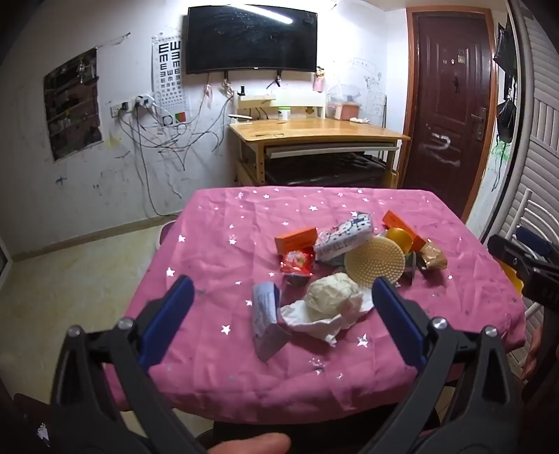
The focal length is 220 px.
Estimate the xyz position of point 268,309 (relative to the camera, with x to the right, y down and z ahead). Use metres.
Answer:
(-0.012, 0.076, 0.172)

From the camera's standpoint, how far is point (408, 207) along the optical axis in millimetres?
398

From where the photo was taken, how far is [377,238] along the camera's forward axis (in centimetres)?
24.2

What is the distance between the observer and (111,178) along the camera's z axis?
1.259 metres

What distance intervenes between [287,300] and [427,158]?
2034 millimetres

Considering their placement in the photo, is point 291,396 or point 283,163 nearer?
point 291,396

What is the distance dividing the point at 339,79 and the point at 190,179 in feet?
4.909

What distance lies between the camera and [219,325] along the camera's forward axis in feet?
0.634

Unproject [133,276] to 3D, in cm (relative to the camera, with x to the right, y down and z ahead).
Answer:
(-99.7, 37.4, 114.8)

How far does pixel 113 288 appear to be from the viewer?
1.031m

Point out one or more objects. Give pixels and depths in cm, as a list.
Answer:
- crumpled tissue wad (333,297): 17.7 cm
- pink tablecloth (217,251): 28.8 cm
- flat paper box (267,314): 16.8 cm

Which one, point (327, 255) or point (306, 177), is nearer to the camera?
point (327, 255)

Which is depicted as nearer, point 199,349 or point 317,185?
point 199,349

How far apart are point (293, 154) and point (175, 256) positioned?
0.876 metres

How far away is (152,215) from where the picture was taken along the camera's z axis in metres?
1.558

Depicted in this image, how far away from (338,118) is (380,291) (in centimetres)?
175.4

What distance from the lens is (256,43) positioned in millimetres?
1112

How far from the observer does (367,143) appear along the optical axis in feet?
3.898
